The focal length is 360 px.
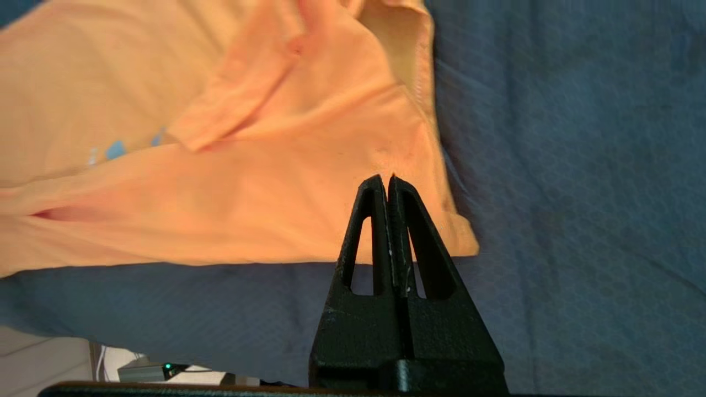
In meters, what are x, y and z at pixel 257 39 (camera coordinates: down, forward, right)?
(-0.115, 0.257, -0.069)

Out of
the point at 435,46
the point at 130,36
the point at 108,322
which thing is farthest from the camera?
the point at 108,322

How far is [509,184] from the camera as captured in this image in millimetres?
204

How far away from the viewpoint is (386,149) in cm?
22.1

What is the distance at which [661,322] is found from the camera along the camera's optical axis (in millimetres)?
183

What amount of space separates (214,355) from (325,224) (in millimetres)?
209

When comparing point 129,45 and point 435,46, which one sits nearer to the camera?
point 435,46

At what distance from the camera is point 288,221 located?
0.26 m

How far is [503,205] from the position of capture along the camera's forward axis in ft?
0.67

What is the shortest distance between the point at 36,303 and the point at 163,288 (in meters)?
0.22

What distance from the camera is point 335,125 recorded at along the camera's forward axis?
237 millimetres

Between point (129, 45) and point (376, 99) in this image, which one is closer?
point (376, 99)

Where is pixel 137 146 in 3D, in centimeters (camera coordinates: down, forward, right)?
(-4.9, 33.8, -20.6)

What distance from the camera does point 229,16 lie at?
0.28 m

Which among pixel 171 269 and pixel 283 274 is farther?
pixel 171 269

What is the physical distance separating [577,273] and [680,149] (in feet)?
0.26

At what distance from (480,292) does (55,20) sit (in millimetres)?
486

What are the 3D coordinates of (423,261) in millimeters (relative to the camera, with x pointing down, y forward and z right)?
(19, 104, 21)

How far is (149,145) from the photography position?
1.091 ft

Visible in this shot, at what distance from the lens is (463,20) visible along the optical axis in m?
0.22

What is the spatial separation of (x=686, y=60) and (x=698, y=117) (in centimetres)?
2.9

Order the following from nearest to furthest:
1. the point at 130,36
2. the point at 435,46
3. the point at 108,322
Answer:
the point at 435,46 → the point at 130,36 → the point at 108,322

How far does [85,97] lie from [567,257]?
1.474 feet
